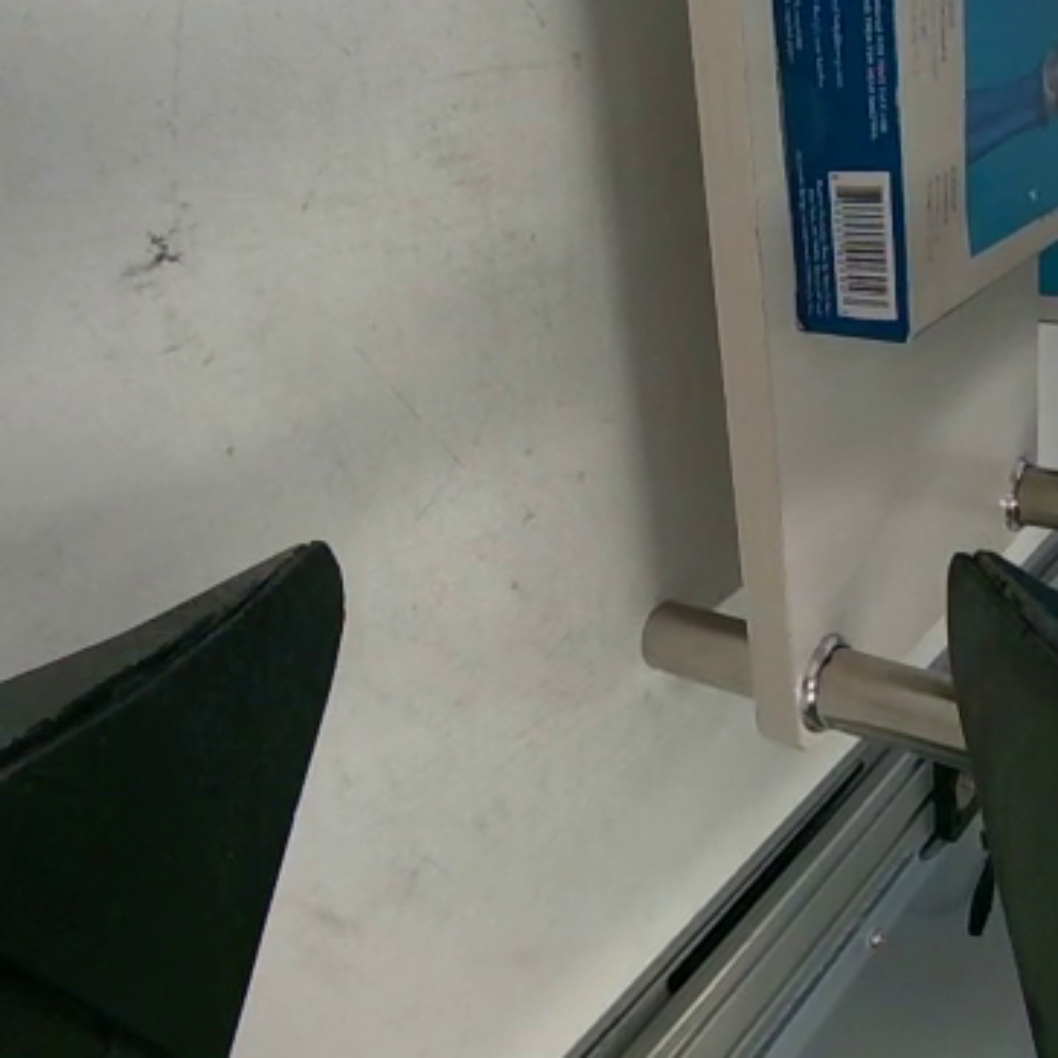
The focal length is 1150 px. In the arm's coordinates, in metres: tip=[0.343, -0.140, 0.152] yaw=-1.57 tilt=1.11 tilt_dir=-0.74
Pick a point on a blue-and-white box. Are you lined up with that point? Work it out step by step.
Blue-and-white box: at (954, 4)
Where the gripper would land if lowered straight down: (120, 451)
Offset right in the image ≈ 0.173 m
Offset up in the image ≈ 0.104 m
Image right, in the arm's axes = (cos(yaw), sin(yaw)) = (cos(-1.57), sin(-1.57)) = (0.001, -1.000)
Image up, in the arm's axes = (-sin(yaw), cos(yaw)) = (1.000, 0.001)
Move = offset right · image right + offset up · image up = 0.173 · (0.001, -1.000) + 0.104 · (1.000, 0.001) = (0.104, -0.173) m
New position = tip + move = (0.343, -0.140) + (0.104, -0.173) = (0.447, -0.313) m
Length of the move = √(0.104² + (-0.173)²) = 0.202 m
Lined up (within 0.02 m)? 0.202 ≥ 0.02, so no
